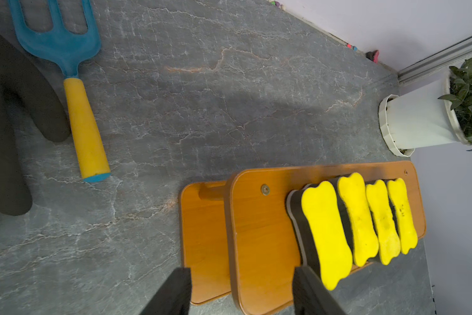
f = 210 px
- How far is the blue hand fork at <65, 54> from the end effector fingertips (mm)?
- Something like 270 millimetres.
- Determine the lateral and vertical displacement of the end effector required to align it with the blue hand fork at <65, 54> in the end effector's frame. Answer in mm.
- Move the gripper 182 millimetres to the left and 80 millimetres up.
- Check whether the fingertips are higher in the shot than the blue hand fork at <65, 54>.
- No.
